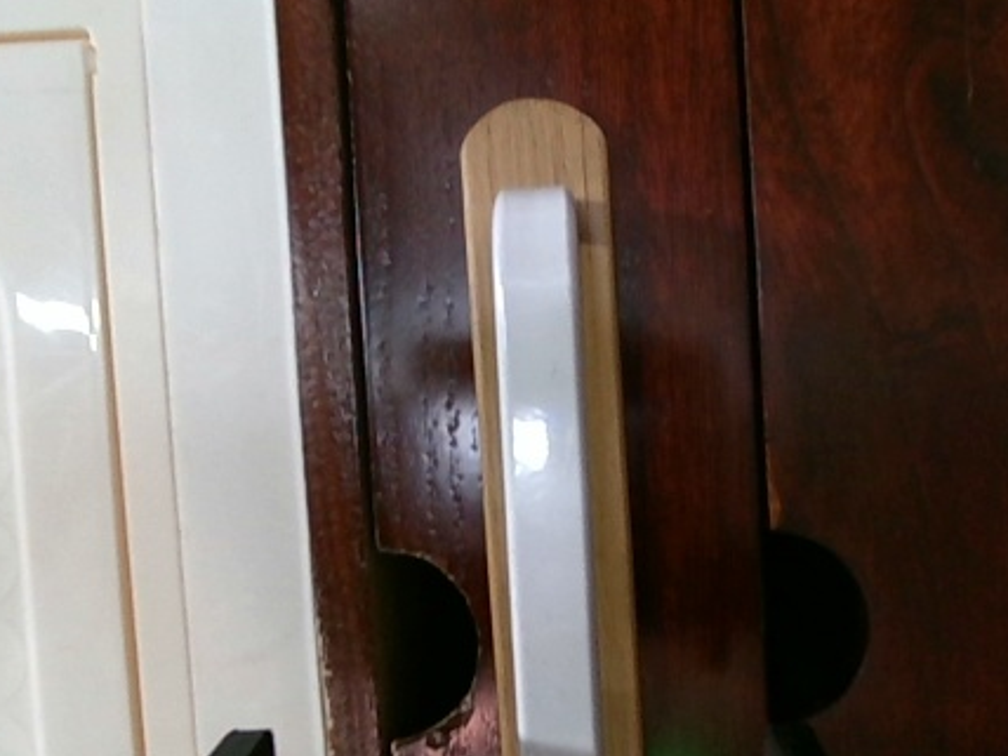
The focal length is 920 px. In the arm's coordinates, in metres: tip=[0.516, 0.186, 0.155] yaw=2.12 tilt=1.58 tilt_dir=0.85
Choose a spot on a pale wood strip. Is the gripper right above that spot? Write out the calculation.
Pale wood strip: at (620, 542)
Where the gripper would land: (514, 703)
Error right in the image ≈ -0.014 m (as if seen from straight overhead; perspective puts the point's pixel right of the landing spot)
Error up in the image ≈ -0.027 m (as if seen from straight overhead; perspective puts the point's pixel above the landing spot)
Image right, in the arm's axes = (cos(yaw), sin(yaw)) = (cos(2.12), sin(2.12)) = (-0.522, 0.853)
Image up, in the arm's axes = (-sin(yaw), cos(yaw)) = (-0.853, -0.522)
Move = error right · image right + error up · image up = -0.014 · (-0.522, 0.853) + (-0.027) · (-0.853, -0.522) = (0.030, 0.002) m
Target = tip + move = (0.516, 0.186) + (0.030, 0.002) = (0.546, 0.188) m
Length of the move = √(0.030² + 0.002²) = 0.030 m
Lined up (within 0.02 m)? 0.030 ≥ 0.02, so no
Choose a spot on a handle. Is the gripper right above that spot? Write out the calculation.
Handle: at (545, 542)
Where the gripper would land: (514, 703)
Error right in the image ≈ -0.031 m (as if seen from straight overhead; perspective puts the point's pixel right of the landing spot)
Error up in the image ≈ -0.005 m (as if seen from straight overhead; perspective puts the point's pixel above the landing spot)
Image right, in the arm's axes = (cos(yaw), sin(yaw)) = (cos(2.12), sin(2.12)) = (-0.522, 0.853)
Image up, in the arm's axes = (-sin(yaw), cos(yaw)) = (-0.853, -0.522)
Move = error right · image right + error up · image up = -0.031 · (-0.522, 0.853) + (-0.005) · (-0.853, -0.522) = (0.020, -0.024) m
Target = tip + move = (0.516, 0.186) + (0.020, -0.024) = (0.536, 0.162) m
Length of the move = √(0.020² + (-0.024)²) = 0.031 m
Lined up (within 0.02 m)? 0.031 ≥ 0.02, so no
